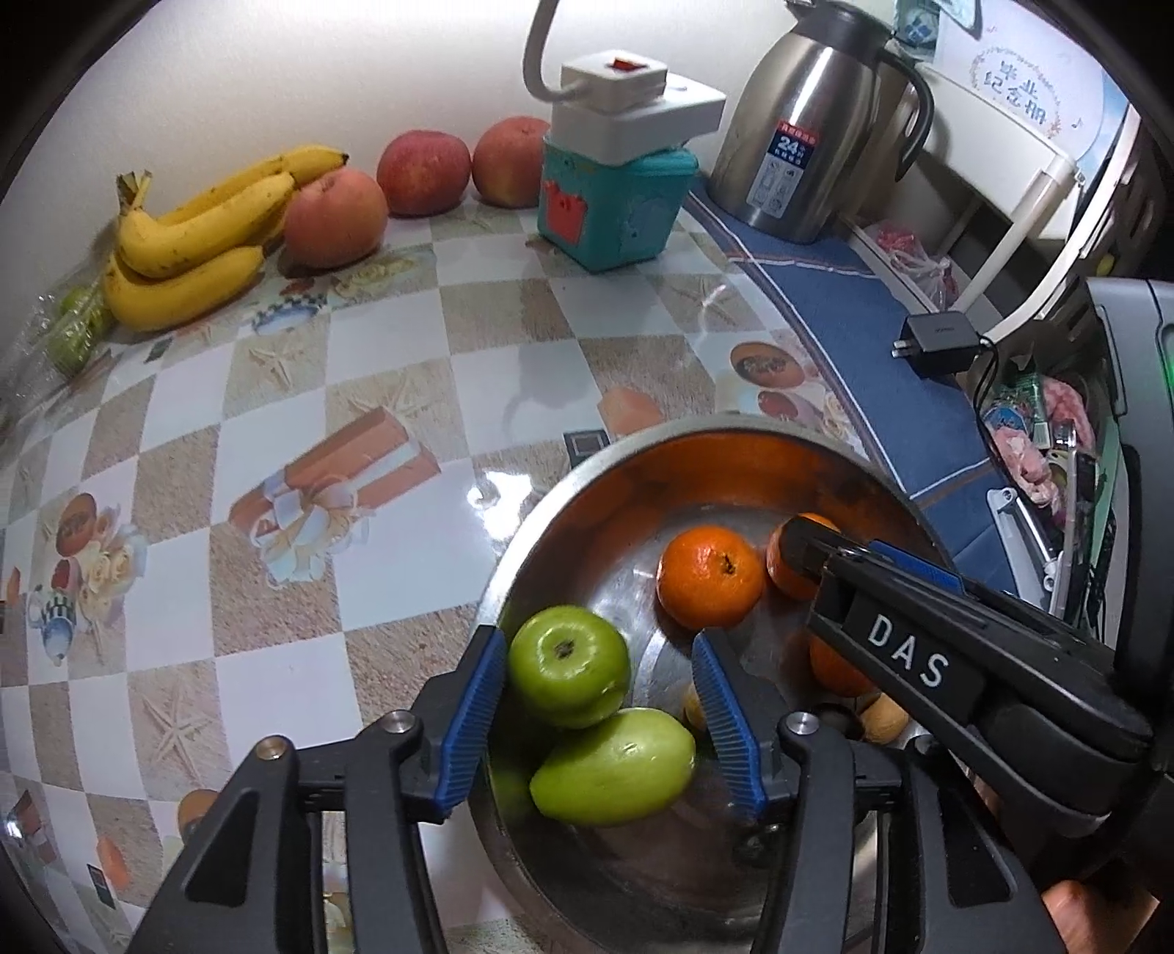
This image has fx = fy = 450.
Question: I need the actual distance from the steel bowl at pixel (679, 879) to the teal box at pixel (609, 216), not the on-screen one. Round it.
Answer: Somewhere around 0.33 m.

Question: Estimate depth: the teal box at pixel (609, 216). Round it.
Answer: It's about 0.22 m away.

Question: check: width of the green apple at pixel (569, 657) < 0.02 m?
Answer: no

